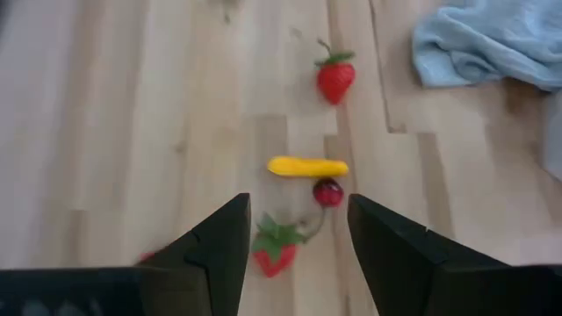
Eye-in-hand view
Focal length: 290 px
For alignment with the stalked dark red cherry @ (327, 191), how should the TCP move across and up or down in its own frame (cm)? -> Move 2.6 cm to the right and 4.6 cm down.
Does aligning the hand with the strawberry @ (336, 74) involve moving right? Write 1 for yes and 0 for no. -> 1
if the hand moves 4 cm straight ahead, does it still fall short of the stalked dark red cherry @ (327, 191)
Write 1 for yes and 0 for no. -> 1
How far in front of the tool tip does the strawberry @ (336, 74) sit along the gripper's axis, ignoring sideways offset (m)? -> That'd be 0.146 m.
